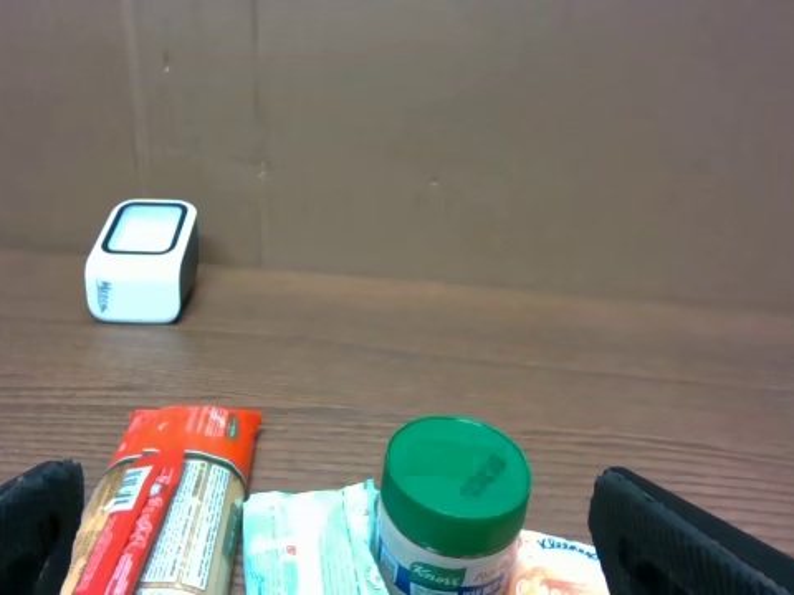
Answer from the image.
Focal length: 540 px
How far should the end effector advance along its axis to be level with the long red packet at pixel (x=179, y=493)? About 0.139 m
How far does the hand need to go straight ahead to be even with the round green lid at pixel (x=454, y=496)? About 0.097 m
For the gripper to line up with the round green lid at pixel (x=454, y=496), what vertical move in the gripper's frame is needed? Down 0.099 m
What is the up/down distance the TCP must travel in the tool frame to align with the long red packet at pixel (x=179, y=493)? Down 0.140 m
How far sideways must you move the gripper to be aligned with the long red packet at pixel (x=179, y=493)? Left 0.083 m
